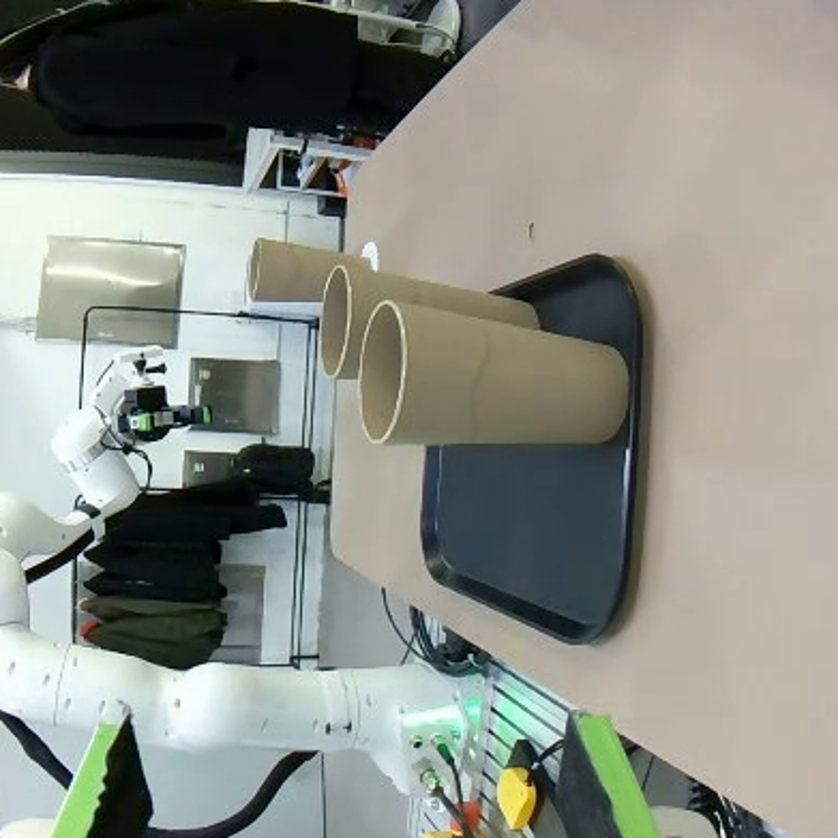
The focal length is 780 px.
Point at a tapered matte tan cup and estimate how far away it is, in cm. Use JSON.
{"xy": [449, 378], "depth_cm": 42.1}
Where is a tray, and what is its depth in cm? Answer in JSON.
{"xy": [526, 521], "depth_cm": 60.1}
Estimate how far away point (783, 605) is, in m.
0.338
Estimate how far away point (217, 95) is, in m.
2.101
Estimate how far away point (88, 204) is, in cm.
385.9
